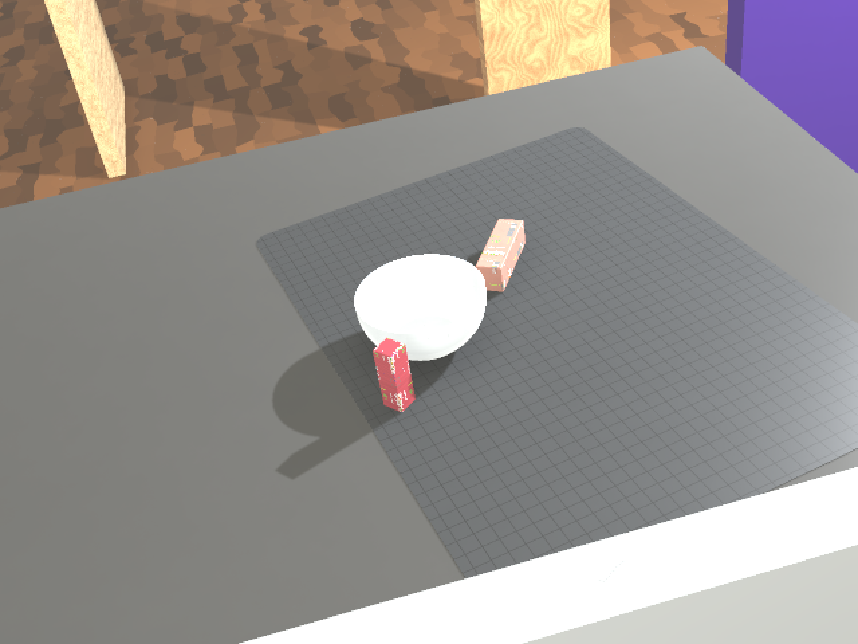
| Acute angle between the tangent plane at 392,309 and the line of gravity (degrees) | 40 |
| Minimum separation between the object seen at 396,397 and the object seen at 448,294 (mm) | 15 |
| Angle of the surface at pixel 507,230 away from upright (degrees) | 90 |
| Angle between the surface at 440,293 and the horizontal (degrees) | 53 |
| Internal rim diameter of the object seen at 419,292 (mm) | 123 |
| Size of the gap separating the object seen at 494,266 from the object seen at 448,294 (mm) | 32 |
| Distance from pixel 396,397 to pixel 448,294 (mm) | 153 |
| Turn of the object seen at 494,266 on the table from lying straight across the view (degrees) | 71 |
